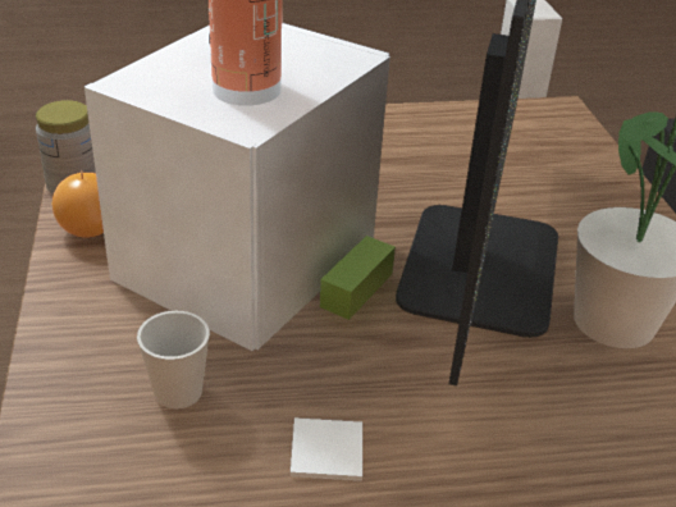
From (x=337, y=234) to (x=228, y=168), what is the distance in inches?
8.75

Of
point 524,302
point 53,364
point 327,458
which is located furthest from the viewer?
point 524,302

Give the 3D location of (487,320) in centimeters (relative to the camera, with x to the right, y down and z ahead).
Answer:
(16.1, 7.3, 97.0)

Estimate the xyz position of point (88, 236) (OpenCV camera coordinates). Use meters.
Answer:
(-0.303, -0.021, 1.054)

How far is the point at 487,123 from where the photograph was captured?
3.020 ft

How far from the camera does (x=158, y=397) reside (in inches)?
33.53

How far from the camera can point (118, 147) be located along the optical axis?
88.0 centimetres

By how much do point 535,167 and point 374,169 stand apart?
335 mm

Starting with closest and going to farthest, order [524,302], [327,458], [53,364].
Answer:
[327,458] < [53,364] < [524,302]

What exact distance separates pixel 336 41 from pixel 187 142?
24.5 cm

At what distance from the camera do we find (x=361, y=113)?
0.94 m

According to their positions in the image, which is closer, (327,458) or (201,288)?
(327,458)

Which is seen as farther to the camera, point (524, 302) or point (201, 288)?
point (524, 302)

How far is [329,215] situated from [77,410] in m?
0.33

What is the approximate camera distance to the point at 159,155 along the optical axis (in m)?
0.85

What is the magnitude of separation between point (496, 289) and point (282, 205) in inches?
11.53

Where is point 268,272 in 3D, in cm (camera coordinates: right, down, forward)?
(-7.1, 1.9, 88.5)

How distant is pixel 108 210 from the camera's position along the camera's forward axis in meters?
0.94

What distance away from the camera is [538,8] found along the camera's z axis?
2.26 m

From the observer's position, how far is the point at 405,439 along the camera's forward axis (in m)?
0.84

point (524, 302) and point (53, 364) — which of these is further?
point (524, 302)

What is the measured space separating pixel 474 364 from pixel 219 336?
0.27 meters

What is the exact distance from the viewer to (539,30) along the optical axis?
2.23 metres
